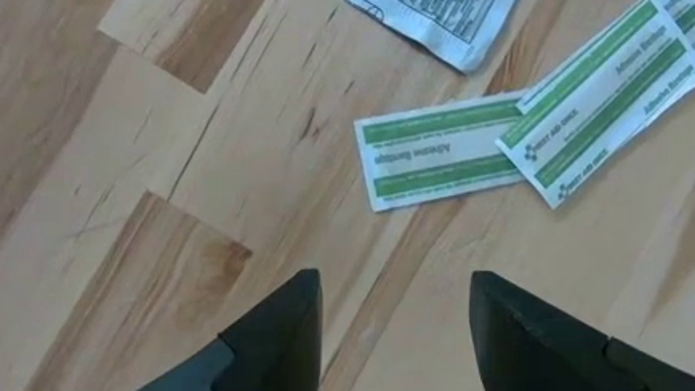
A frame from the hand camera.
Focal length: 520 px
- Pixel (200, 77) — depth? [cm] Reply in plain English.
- Maybe 18.7 cm.
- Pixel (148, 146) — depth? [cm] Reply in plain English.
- Maybe 18.4 cm.
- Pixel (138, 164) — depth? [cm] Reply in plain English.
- Maybe 18.3 cm.
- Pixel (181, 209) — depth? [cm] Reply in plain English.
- Maybe 18.4 cm.
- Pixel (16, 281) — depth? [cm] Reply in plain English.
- Maybe 17.7 cm.
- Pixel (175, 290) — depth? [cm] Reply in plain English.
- Maybe 18.3 cm.
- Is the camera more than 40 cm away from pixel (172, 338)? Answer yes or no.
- no
